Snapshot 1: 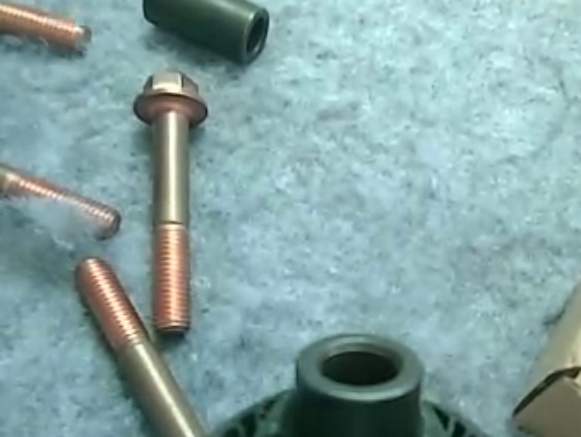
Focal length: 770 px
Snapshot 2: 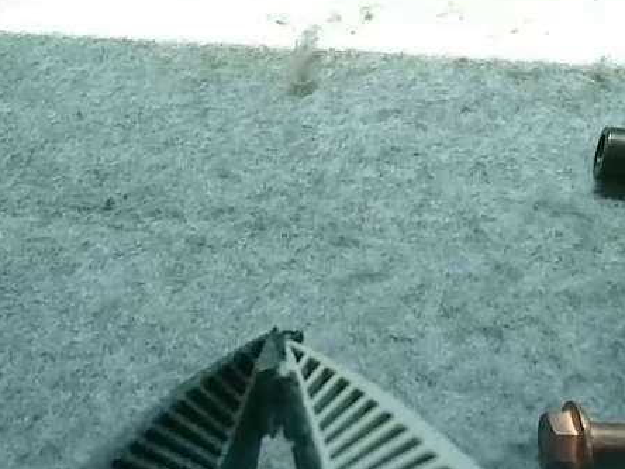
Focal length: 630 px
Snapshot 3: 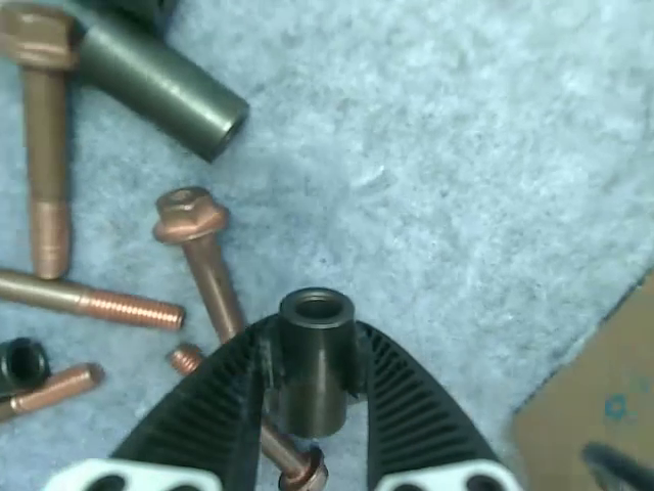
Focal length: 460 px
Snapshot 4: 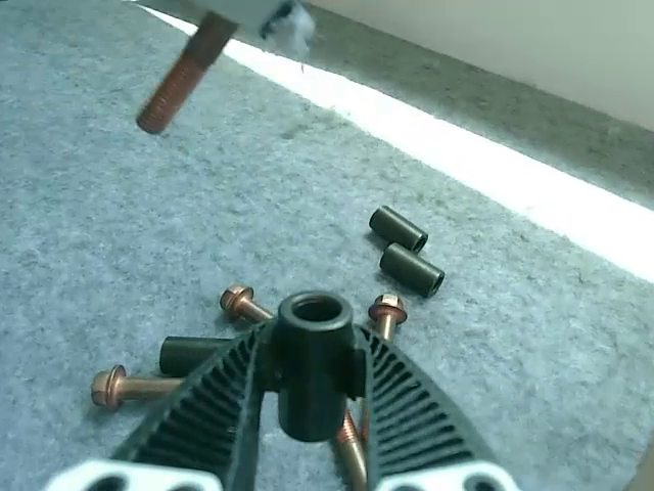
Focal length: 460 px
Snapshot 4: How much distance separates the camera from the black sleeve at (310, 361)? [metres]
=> I'd estimate 0.107 metres.
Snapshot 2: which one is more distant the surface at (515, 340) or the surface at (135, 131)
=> The surface at (135, 131) is further away.
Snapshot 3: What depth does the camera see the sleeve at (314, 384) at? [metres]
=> The depth is 0.110 metres.
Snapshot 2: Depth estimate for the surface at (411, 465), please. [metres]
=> It's roughly 0.091 metres from the lens.
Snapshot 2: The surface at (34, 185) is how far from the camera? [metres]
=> The camera is 0.261 metres from the surface at (34, 185).
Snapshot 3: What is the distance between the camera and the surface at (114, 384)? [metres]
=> 0.164 metres, roughly.
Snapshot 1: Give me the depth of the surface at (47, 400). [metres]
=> Close to 0.204 metres.
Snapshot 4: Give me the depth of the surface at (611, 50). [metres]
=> The camera is 0.392 metres from the surface at (611, 50).
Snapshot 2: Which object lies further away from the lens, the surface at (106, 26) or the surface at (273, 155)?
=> The surface at (106, 26) sits farther back.
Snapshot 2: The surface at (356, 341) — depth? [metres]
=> Maybe 0.207 metres.
